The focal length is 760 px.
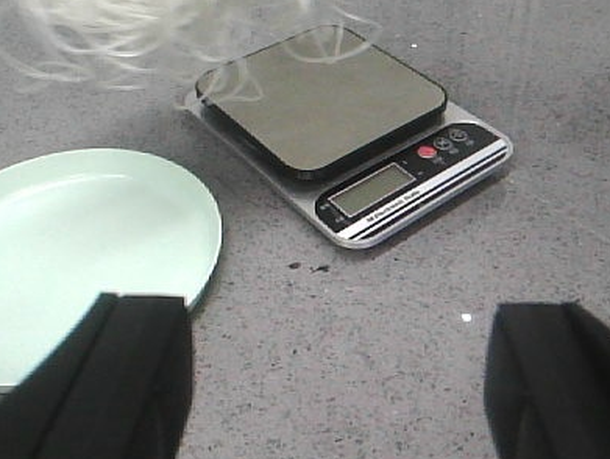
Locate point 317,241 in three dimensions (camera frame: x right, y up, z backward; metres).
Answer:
(0.008, -0.007, -0.469)

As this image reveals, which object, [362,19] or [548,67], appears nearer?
[548,67]

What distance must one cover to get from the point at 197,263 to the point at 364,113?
15.1 centimetres

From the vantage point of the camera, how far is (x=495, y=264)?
447 millimetres

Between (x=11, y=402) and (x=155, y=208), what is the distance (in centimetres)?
40.7

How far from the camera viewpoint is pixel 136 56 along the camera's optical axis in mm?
372

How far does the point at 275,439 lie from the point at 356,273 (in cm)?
11.2

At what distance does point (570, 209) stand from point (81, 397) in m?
0.433

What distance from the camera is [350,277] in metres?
0.447

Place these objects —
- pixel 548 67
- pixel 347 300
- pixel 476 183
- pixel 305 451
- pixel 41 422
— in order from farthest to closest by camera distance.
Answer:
pixel 548 67 → pixel 476 183 → pixel 347 300 → pixel 305 451 → pixel 41 422

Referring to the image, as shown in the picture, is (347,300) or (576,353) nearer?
(576,353)

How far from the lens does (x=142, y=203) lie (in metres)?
0.493

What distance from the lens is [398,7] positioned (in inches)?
26.82

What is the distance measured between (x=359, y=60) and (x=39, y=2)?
25.3 cm

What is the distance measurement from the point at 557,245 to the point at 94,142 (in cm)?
32.7

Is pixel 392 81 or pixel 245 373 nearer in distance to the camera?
pixel 245 373

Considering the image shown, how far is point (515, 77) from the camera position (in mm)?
589

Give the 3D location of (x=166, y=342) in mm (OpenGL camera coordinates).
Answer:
(-18, -14, -102)

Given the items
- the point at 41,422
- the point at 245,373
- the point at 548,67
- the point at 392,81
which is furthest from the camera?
the point at 548,67

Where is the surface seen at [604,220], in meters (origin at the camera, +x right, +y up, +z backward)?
(0.186, 0.005, -0.468)

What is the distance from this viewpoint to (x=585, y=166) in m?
0.505

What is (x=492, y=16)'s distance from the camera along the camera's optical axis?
66.0cm

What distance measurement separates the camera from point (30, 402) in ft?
0.292
